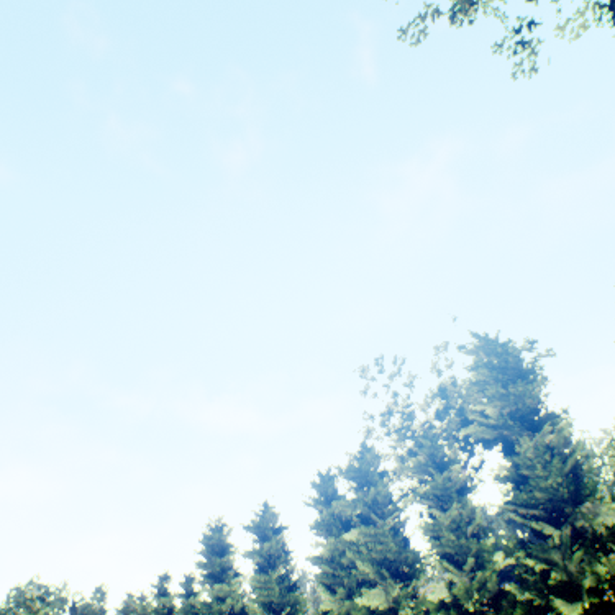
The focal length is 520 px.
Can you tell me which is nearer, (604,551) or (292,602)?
(604,551)

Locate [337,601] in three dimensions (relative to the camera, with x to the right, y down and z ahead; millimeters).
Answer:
(1785, 17546, 31153)

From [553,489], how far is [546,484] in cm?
44

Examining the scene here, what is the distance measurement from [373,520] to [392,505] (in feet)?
4.58

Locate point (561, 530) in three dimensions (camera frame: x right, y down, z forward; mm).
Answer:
(10356, 9110, 21292)

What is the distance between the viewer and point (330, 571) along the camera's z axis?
31.9 meters

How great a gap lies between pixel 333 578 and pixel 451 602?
9002 millimetres

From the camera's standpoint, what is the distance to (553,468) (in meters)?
21.0

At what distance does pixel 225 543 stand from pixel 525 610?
2951 centimetres

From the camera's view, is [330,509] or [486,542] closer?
[486,542]

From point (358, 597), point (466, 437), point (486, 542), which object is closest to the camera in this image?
point (486, 542)

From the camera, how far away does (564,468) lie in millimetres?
21449

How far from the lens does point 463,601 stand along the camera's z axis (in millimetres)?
22516

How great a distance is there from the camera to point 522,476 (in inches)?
874

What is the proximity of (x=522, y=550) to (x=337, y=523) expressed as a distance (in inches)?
573

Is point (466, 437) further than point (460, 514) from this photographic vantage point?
Yes

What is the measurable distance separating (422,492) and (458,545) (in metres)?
2.98

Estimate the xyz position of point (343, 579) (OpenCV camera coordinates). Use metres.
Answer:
(2.19, 16.37, 31.33)

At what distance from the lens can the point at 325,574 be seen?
31132 mm

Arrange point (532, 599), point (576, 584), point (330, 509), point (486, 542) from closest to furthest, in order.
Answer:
point (576, 584) < point (532, 599) < point (486, 542) < point (330, 509)

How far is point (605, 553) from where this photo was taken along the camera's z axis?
2024 cm

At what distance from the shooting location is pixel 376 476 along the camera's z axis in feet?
98.0

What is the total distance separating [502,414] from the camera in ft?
76.3
